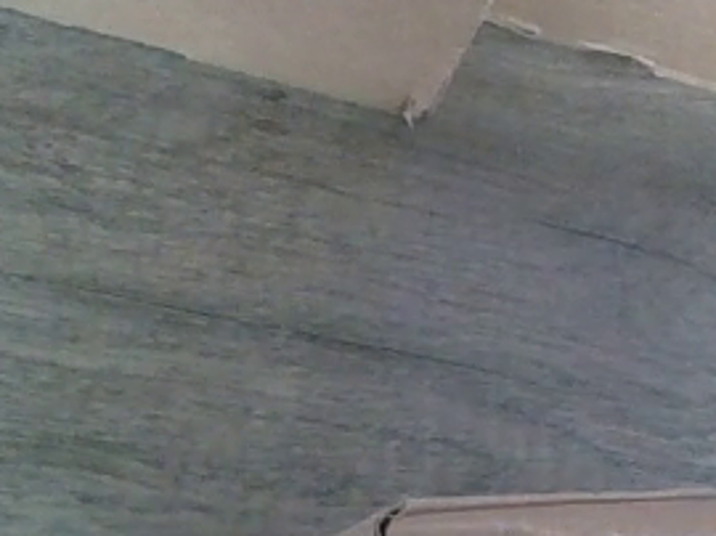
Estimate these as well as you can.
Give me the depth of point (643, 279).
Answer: 10.8 inches
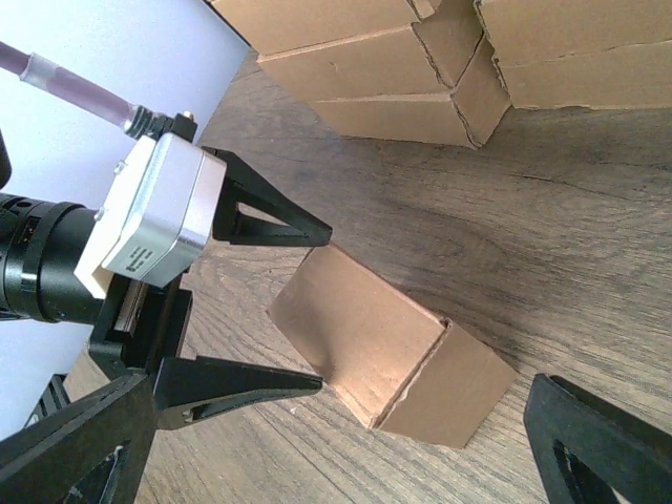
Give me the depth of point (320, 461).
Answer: 12.3 inches
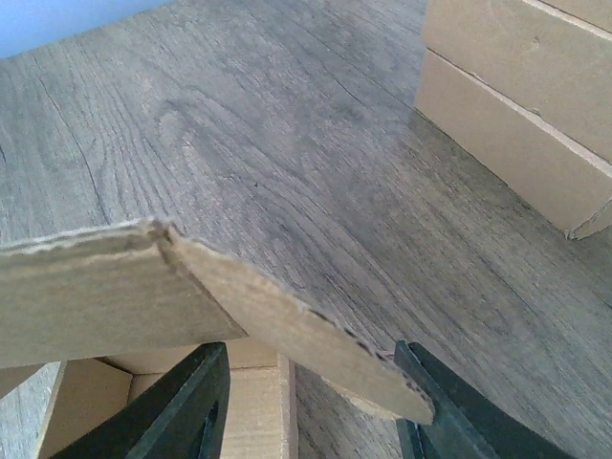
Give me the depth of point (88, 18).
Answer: 20.6 inches
